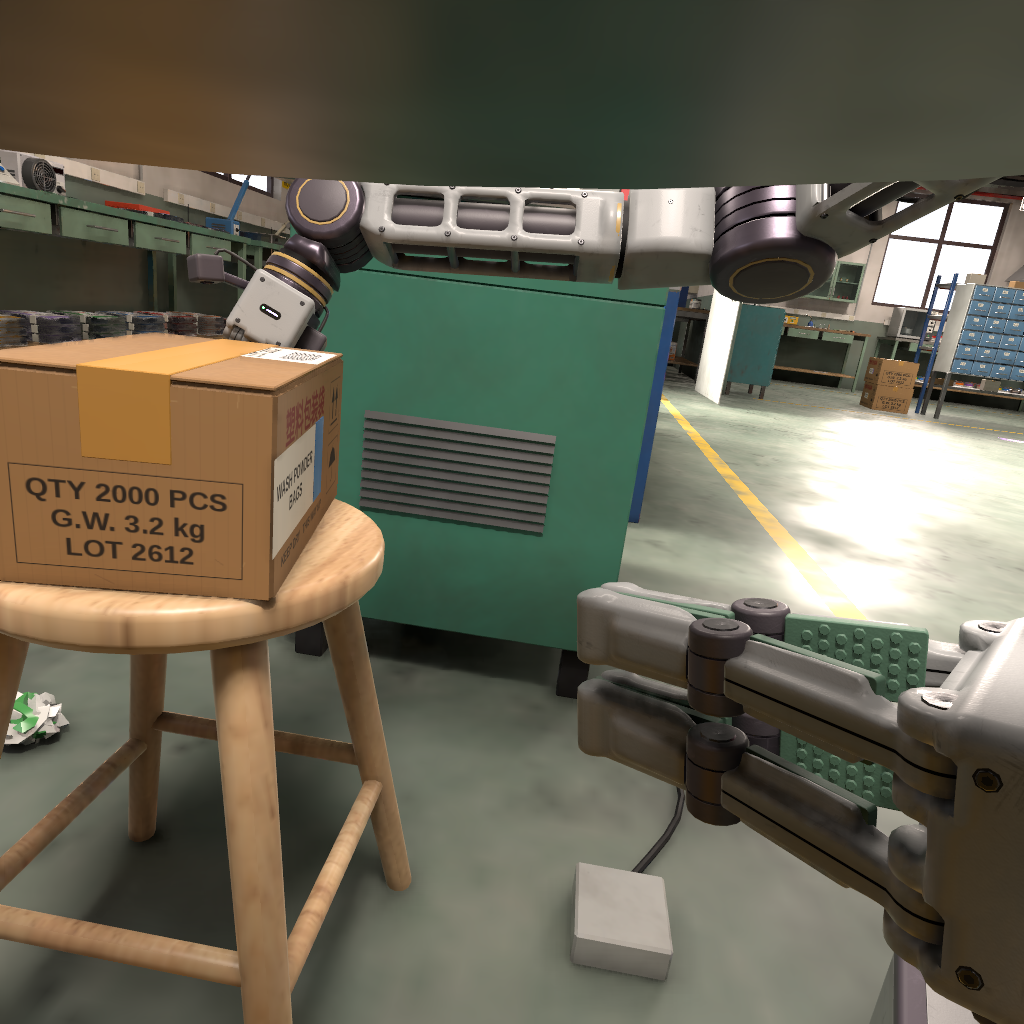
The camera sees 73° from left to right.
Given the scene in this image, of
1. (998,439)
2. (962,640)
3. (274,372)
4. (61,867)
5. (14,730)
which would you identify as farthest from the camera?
(998,439)

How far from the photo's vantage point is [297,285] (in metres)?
0.62

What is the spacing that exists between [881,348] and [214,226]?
9877 millimetres

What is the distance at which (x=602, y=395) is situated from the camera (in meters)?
1.03

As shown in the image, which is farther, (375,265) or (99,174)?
(99,174)

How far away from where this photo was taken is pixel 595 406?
40.86 inches

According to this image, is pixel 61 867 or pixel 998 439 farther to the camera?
pixel 998 439

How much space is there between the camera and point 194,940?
0.69 metres

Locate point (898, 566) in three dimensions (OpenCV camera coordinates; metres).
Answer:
(1.214, 0.171, 2.174)

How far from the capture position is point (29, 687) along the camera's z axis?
1.05 meters

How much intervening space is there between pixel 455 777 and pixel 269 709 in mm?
573

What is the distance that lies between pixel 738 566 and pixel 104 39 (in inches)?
80.03

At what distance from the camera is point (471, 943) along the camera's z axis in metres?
0.72

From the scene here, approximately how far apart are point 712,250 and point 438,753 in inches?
30.15

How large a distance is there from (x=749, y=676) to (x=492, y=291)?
92.2cm

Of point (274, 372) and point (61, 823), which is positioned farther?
point (61, 823)

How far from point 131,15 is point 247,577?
0.36m

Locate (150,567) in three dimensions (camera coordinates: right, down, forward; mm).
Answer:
(-211, 32, 404)

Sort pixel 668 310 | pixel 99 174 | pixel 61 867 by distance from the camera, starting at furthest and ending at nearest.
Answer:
pixel 99 174 > pixel 668 310 > pixel 61 867

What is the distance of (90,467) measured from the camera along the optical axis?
38.4cm

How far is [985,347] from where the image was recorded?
291.01 inches

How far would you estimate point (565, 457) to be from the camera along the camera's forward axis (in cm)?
106.4

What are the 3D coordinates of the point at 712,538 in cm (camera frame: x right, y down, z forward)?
(64.5, 8.5, 222.5)
